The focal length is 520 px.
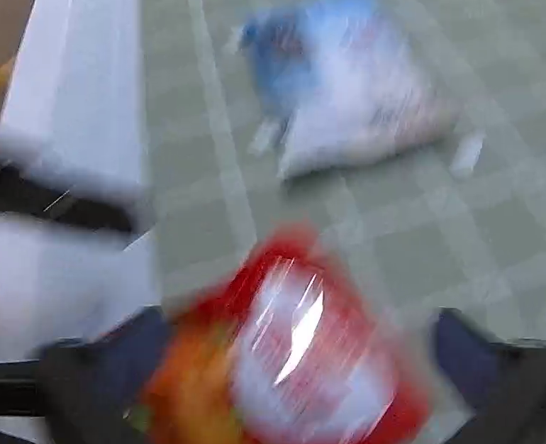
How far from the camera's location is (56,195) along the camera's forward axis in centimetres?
16.3

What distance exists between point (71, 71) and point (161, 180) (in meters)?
0.153

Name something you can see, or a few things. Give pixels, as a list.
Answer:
- red-and-orange foil snack packet [291,364]

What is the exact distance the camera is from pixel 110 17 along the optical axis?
0.409 m

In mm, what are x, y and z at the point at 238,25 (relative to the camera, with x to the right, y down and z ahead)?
(-26, -142, 366)

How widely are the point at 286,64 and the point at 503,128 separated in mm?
131

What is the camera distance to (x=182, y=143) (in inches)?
12.05

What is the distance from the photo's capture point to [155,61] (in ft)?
1.172

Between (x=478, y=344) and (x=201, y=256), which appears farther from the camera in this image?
(x=201, y=256)

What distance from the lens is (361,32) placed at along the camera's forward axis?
1.023 feet

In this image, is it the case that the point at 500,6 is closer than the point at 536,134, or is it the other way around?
the point at 536,134

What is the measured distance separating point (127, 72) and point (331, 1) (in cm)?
15.2

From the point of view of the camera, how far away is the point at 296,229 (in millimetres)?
258

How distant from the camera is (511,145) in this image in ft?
0.865

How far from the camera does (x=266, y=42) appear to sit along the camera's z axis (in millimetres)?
320

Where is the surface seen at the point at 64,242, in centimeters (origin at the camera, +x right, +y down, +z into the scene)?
(-11.7, 1.3, 28.0)

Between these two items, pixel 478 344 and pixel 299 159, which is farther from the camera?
pixel 299 159
